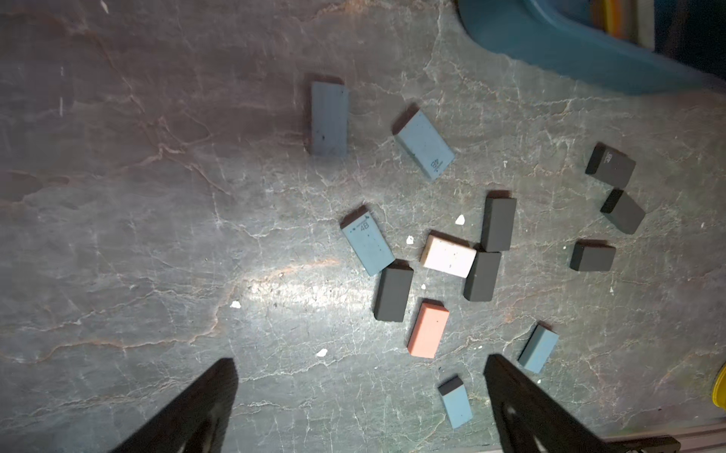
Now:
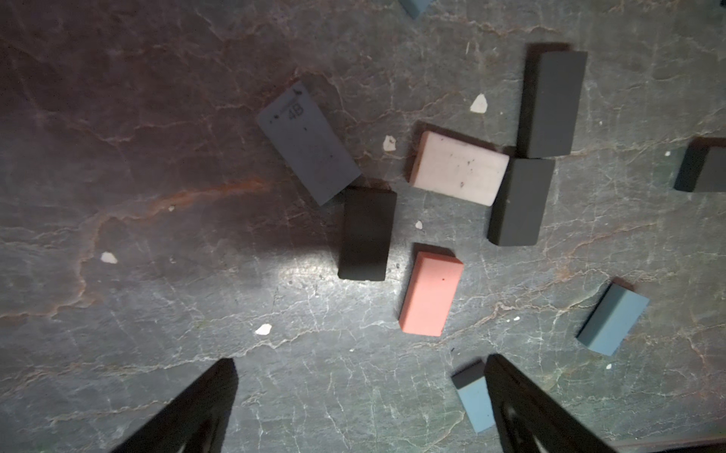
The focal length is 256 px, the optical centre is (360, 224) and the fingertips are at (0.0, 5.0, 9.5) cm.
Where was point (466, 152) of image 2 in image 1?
[453, 248]
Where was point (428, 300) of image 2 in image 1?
[427, 334]
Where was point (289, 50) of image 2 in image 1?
[361, 191]
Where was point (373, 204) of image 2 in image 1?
[400, 276]
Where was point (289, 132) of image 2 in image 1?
[359, 236]
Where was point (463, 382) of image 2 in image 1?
[446, 391]
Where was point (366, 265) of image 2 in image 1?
[393, 312]
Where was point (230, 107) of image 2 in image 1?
[325, 219]
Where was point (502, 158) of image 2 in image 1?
[472, 251]
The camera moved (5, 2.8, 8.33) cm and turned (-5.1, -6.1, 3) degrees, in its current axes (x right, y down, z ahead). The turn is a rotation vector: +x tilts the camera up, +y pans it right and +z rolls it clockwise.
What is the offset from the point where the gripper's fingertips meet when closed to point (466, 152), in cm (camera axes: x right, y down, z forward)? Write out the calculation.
Match in image 1: (453, 248)
Lens distortion: small, but non-square pixels can throw off triangulation
Depth ~ 12.2 cm
Right of the camera = (x - centre x) * depth / focal length = (466 - 360) * 12.2 / 256 = 5.1 cm
Down from the camera = (y - centre y) * depth / focal length = (152 - 224) * 12.2 / 256 = -3.4 cm
Offset = (right, down, depth) - fingertips = (5.1, -3.4, 12.2) - (0.0, 5.0, 9.5) = (5.1, -8.4, 2.7) cm
Would the fingertips close on that exact spot? no
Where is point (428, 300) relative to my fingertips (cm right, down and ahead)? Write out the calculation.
Match in image 1: (427, 334)
Lens distortion: small
With the camera's turn undone = (427, 334) rotated by (5.1, 6.1, -3) degrees = (459, 307)
Shift in x = 459 - 428 = 31 px
Pixels from centre = 459 - 360 = 99 px
Depth = (focal length * move right - pixels from centre * move ahead) / shift = (256 * 5 - 99 * 8.33) / 31 = (1280 - 824.67) / 31 = 455.33 / 31 = 14.7 cm
Right of the camera ~ 4.0 cm
Down from the camera ~ 4.1 cm
Offset = (right, down, depth) - fingertips = (4.0, 4.1, 14.7) - (0.0, 5.0, 9.5) = (4.0, -0.9, 5.2) cm
Would the fingertips close on that exact spot? no
